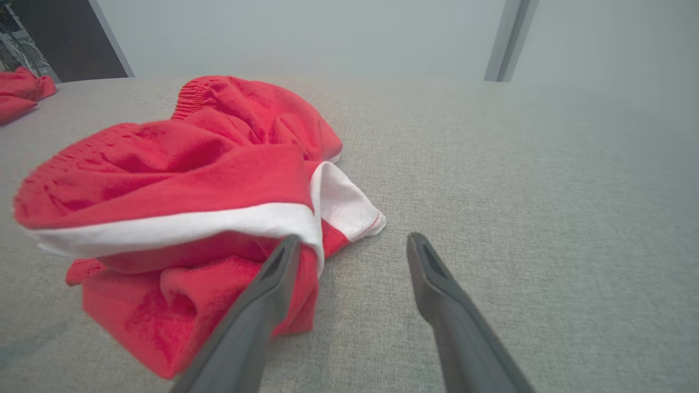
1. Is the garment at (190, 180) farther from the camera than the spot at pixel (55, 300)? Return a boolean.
False
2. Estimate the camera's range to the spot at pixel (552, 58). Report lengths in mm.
579 millimeters
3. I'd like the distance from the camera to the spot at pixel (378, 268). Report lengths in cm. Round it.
15 centimeters
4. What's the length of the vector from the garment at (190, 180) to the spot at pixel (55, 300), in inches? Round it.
5 inches
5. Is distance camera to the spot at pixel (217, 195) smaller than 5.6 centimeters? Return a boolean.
False
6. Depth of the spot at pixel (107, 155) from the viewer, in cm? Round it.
11 centimeters
